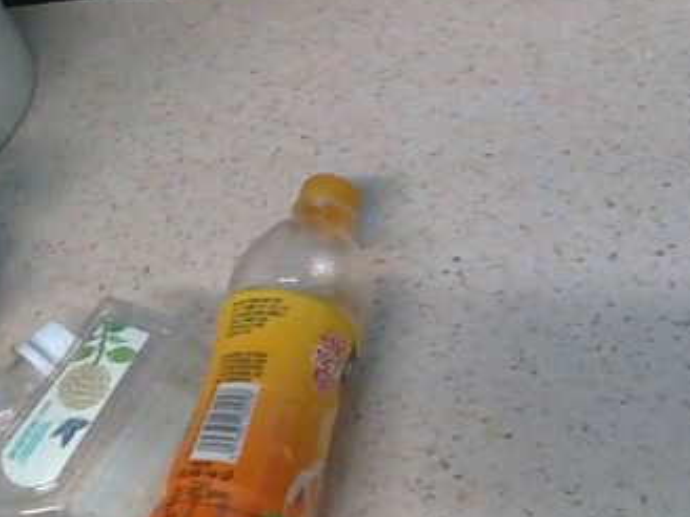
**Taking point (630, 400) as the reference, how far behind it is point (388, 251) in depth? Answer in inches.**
approximately 3.1 inches

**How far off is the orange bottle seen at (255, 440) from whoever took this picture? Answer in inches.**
approximately 11.8 inches

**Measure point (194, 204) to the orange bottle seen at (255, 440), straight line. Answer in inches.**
approximately 8.0 inches

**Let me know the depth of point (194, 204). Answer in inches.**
approximately 18.6 inches

